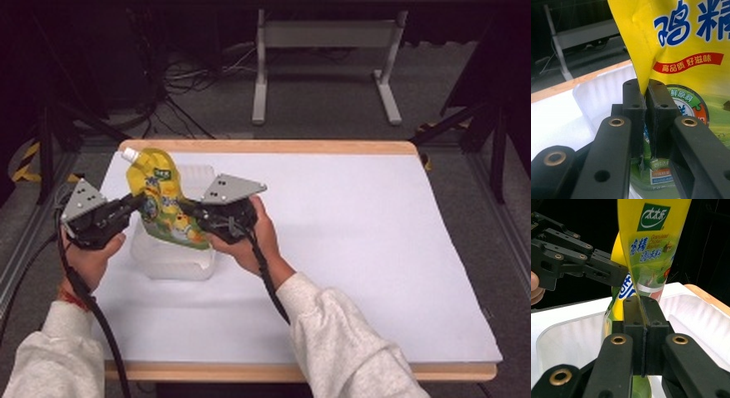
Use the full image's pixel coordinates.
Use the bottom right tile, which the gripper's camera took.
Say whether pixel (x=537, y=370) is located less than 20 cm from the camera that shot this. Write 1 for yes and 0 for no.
0
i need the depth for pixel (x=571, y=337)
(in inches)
approximately 8.9 in
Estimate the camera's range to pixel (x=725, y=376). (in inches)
approximately 2.1 in
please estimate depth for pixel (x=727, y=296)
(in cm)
approximately 150.4 cm
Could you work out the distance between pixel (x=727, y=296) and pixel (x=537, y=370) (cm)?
approximately 156.0 cm
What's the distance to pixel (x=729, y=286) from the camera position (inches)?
approximately 57.7 in
